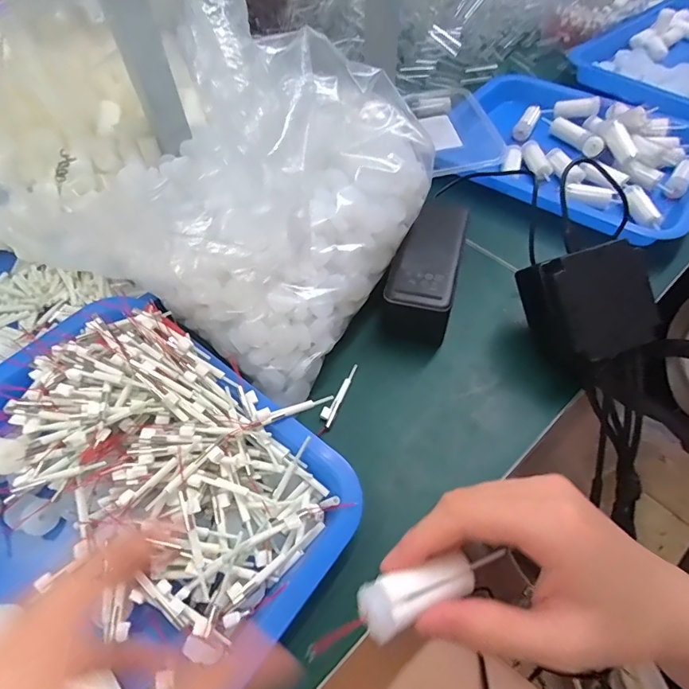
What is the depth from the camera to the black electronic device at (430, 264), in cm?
39.3
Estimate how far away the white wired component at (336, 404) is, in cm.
35.0
